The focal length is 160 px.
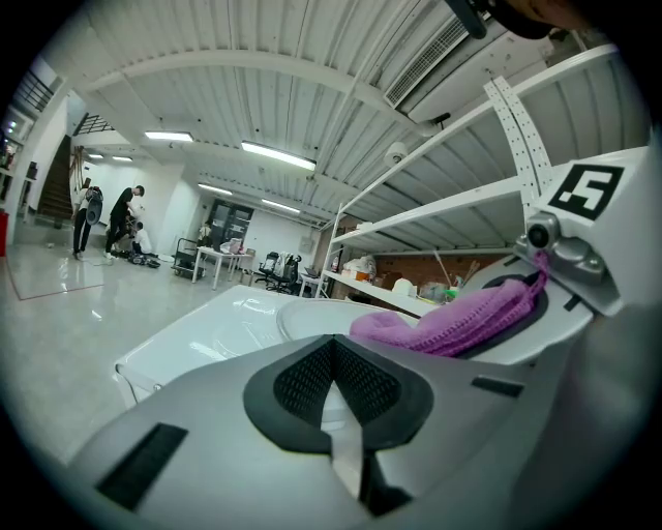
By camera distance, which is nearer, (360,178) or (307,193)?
(360,178)

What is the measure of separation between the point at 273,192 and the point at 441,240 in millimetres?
4818

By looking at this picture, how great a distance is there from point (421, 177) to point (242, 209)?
18.237 feet

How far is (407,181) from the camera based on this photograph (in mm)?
1071

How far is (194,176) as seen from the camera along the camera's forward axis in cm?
369.1

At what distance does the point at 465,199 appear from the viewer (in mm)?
431

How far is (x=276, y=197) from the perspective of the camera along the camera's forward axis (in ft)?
15.102

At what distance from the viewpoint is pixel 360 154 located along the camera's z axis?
2.229 metres

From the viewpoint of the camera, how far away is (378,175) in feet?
8.574

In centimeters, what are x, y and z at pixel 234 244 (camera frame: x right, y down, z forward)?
(-253.4, -40.9, 368.5)

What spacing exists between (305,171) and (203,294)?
10.046ft

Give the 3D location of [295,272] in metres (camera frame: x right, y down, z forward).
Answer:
(-0.914, 0.311, 3.876)

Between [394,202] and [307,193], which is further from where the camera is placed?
[307,193]

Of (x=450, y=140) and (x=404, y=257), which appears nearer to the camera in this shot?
(x=450, y=140)

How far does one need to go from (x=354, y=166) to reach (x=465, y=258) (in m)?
2.410

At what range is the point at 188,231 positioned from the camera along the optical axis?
417.1 centimetres

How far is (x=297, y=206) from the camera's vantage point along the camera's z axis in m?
4.798

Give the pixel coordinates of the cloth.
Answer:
[454, 318]
